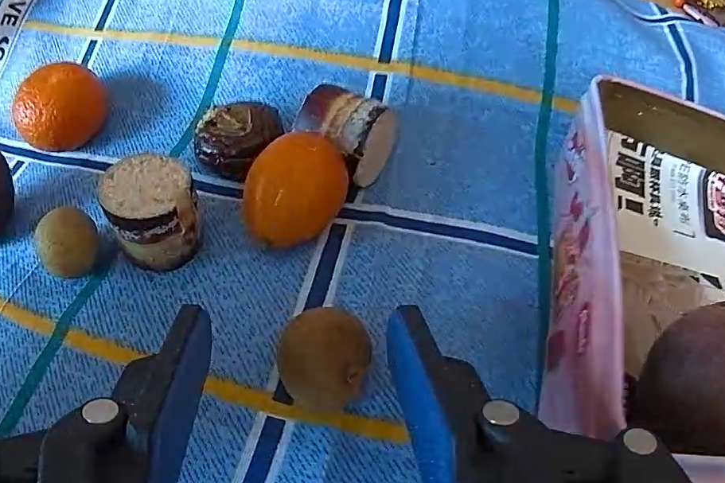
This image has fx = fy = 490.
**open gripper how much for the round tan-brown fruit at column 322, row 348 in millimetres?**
Approx. 25 millimeters

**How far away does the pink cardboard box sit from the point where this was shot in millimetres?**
Approx. 98 millimeters

